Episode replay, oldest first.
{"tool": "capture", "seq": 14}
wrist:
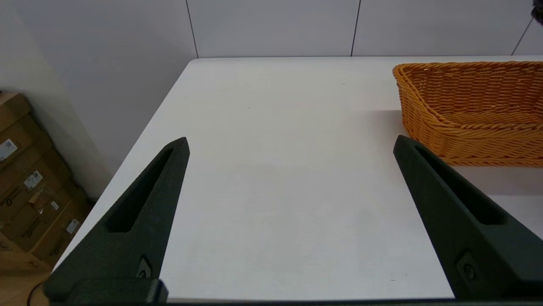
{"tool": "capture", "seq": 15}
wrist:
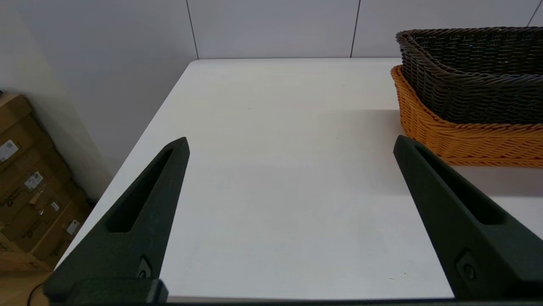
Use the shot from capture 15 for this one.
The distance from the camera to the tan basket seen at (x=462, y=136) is 0.34 m.
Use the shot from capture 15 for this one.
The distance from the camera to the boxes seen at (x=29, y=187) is 0.84 m.
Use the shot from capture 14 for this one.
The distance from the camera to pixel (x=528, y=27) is 0.65 m.
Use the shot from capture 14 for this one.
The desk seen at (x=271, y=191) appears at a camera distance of 0.37 m.
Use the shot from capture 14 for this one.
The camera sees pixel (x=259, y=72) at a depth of 0.64 m.
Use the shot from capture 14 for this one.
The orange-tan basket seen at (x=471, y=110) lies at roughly 0.50 m from the camera.
